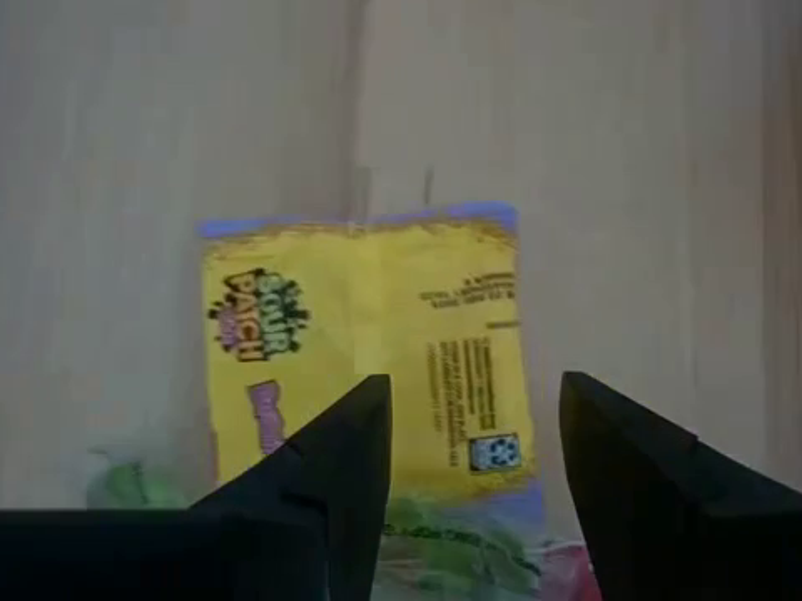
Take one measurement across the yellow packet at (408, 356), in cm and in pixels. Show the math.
Actual span: about 7.7 cm
Endpoints: (208, 371), (520, 348)
Apparent span = sqrt((520 - 208)^2 + (371 - 348)^2) = 313 px
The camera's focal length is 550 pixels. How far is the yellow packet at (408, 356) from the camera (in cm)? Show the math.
Distance = focal length * actual span / apparent span = 550 * 7.7 / 313 = 13.5 cm
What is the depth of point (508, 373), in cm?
13.3
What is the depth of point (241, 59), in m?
0.156
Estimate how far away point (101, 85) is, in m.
0.156
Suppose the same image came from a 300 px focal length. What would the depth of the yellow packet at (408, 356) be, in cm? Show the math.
Distance = focal length * actual span / apparent span = 300 * 7.7 / 313 = 7.4 cm
